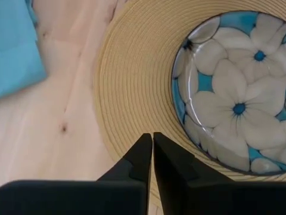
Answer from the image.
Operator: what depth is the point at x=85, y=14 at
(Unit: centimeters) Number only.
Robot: 27.3
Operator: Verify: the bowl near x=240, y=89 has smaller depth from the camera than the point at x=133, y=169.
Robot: nope
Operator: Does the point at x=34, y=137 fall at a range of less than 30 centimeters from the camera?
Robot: yep
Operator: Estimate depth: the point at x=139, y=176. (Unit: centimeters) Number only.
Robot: 6.0
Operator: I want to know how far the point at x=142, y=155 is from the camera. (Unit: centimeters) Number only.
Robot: 7.5
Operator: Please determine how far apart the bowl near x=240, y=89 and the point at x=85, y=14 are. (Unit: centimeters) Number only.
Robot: 24.3
